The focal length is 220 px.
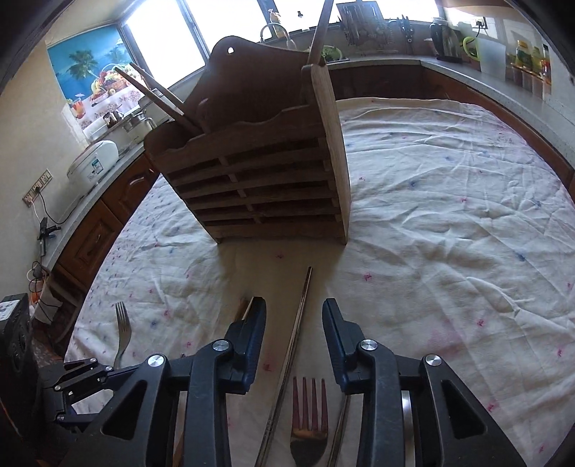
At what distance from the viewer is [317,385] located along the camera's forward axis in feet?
0.388

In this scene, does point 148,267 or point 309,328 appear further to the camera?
point 148,267

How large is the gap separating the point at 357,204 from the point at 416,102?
0.969 ft

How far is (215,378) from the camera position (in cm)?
6.1

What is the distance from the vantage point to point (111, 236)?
0.768 metres

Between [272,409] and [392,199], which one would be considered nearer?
[272,409]

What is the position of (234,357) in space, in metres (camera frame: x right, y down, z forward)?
(-0.022, 0.043, 0.076)

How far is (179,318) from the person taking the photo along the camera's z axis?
18.1 cm

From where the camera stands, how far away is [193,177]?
6.32 inches

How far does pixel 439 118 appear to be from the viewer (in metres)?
0.268

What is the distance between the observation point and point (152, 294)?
213 mm

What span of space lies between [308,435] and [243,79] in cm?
25.8

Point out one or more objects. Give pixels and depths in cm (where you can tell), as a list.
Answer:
- wooden utensil holder [258,179]: 15.0 cm
- rice cooker [92,165]
- fork [309,442]
- metal chopstick [294,334]: 14.5 cm

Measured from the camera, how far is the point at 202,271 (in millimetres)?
210

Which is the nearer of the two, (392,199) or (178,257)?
(392,199)

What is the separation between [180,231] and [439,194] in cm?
31.3

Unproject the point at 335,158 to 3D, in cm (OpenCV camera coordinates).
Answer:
(2.7, -5.6, 13.2)

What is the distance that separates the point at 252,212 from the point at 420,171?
0.187 metres
